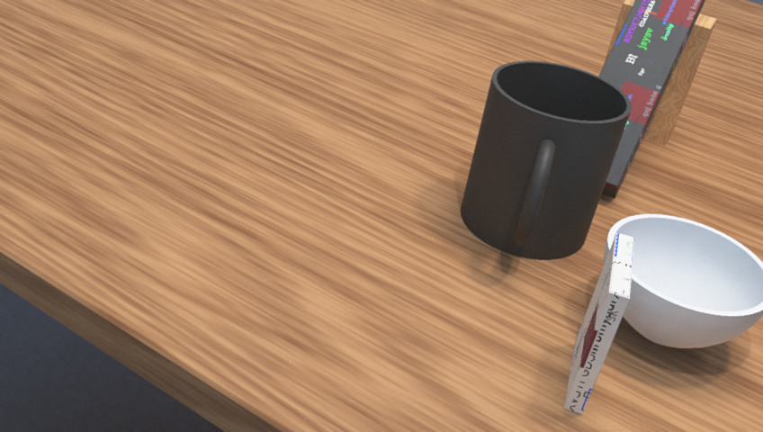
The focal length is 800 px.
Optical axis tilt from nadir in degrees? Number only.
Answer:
57
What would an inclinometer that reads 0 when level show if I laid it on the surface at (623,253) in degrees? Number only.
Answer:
0
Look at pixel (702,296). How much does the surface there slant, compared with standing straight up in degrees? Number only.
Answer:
42
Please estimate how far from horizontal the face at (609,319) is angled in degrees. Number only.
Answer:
90
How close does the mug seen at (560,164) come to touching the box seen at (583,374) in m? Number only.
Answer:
0.056
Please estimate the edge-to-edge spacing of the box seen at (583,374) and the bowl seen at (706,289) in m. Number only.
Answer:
0.009
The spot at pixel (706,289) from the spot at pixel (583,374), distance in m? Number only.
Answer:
0.142
